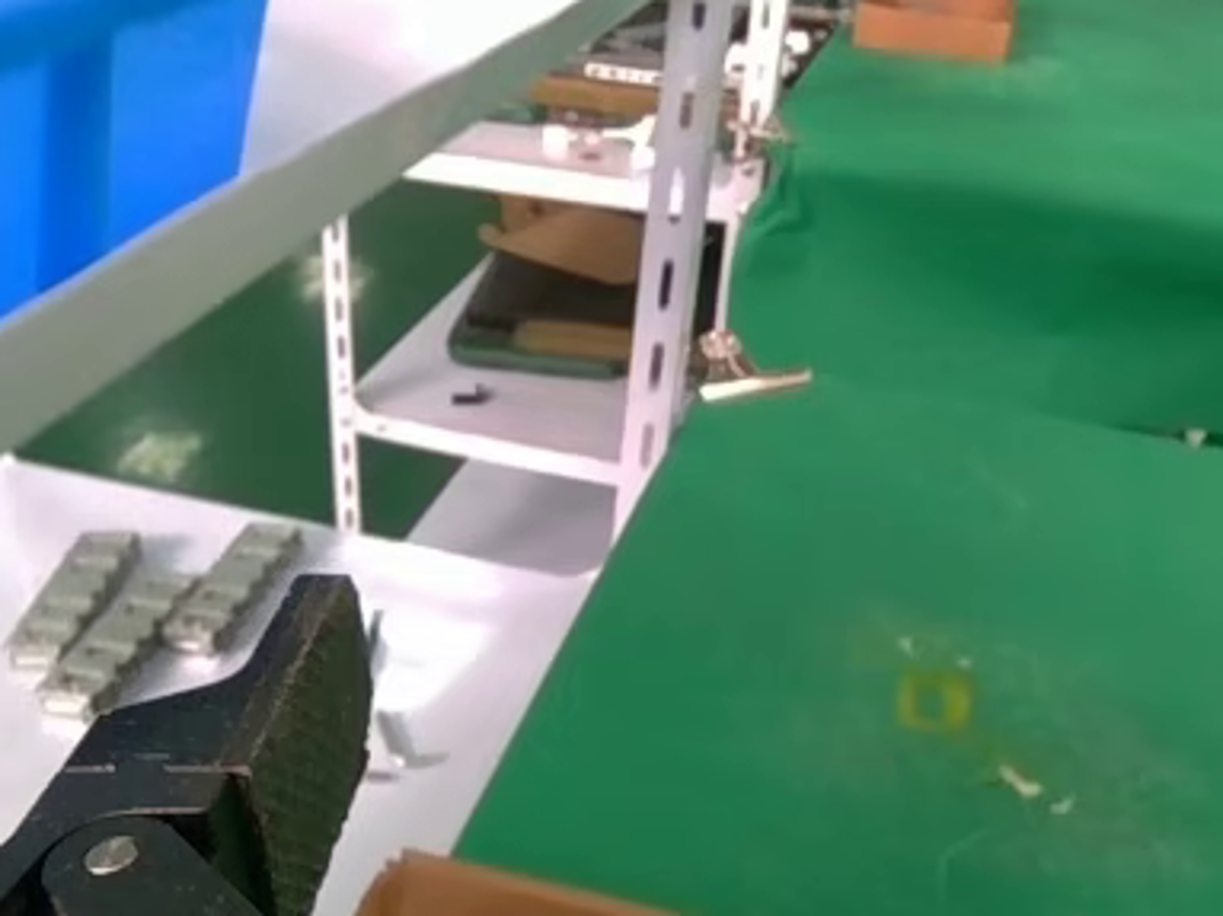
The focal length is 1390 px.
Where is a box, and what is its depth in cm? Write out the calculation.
Location: (927, 14)
Endpoints: (861, 5), (1013, 23)
Apparent size = √((1013 - 861)² + (23 - 5)²) = 153 px
Actual size ≈ 17.3 cm
Depth = focal length · actual size / apparent size = 1390 · 17.3 / 153 = 157.2 cm
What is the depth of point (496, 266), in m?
2.031
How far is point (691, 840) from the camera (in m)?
0.520
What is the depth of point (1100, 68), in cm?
158.3
